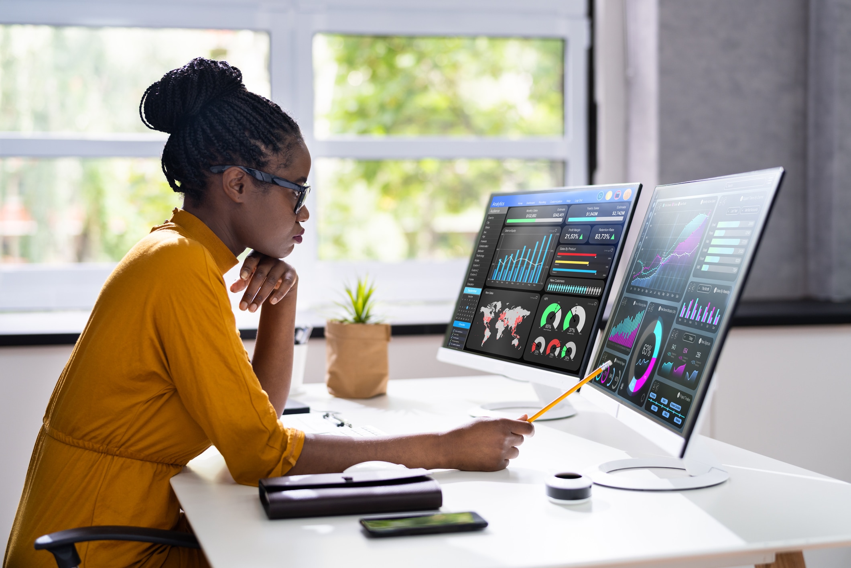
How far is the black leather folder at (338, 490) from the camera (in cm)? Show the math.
Opposite edges: (259, 498), (440, 487)
Real size across the view: about 24.8 cm
Size in the image = sqrt((440 - 259)^2 + (498 - 487)^2) = 181 px
Focal length: about 750 px
Distance from the camera = focal length * real size / size in the image = 750 * 24.8 / 181 = 102.8 cm
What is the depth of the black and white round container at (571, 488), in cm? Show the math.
Opposite edges: (545, 488), (591, 488)
Real size across the view: about 6.5 cm
Size in the image = 591 - 545 = 46 px
Distance from the camera = focal length * real size / size in the image = 750 * 6.5 / 46 = 106.0 cm
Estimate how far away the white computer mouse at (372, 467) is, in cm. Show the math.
Opposite edges: (343, 471), (408, 468)
Real size across the view: about 10.0 cm
Size in the image = sqrt((408 - 343)^2 + (471 - 468)^2) = 65 px
Distance from the camera = focal length * real size / size in the image = 750 * 10.0 / 65 = 115.4 cm
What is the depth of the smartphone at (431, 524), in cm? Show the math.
Opposite edges: (362, 527), (484, 519)
Real size across the view: about 15.5 cm
Size in the image = sqrt((484 - 362)^2 + (527 - 519)^2) = 122 px
Distance from the camera = focal length * real size / size in the image = 750 * 15.5 / 122 = 95.3 cm
